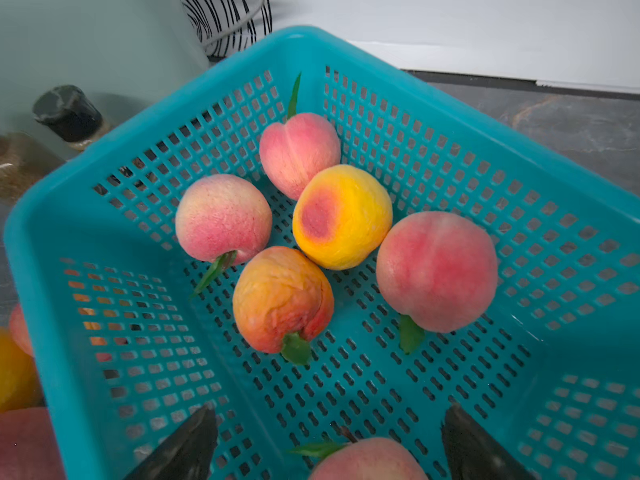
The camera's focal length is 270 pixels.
Prompt: What's the camera's distance to the spot at [279, 457]? Answer in a sentence.
Response: The spot at [279, 457] sits about 187 millimetres away.

Prompt: Looking at this photo, what's the depth of the spot at [413, 21]? Answer in a sentence.
Response: It's roughly 344 millimetres from the lens.

Prompt: Compute the depth difference, the spot at [35, 146] minus the spot at [539, 410]. Answer in a sentence.
Response: I'd say 85 millimetres.

Prompt: So how far is the spot at [329, 137] from the spot at [35, 146]? Tell me briefly.
Response: About 272 millimetres apart.

Prompt: Estimate how far the spot at [573, 275] lies from the spot at [413, 21] in the physical scene. Tell me briefly.
Response: 343 millimetres

Prompt: Is the separation between the spot at [476, 402] and the camera under 100 millimetres? Write 1 for yes and 0 for no.
Response: 0

Prompt: I wonder if the spot at [329, 137] is further away from the camera than the spot at [573, 275]. Write 1 for yes and 0 for no.
Response: 1

Prompt: How far do you reckon the spot at [476, 402] is from the spot at [279, 457]? Tell me briefly.
Response: 142 millimetres or so.

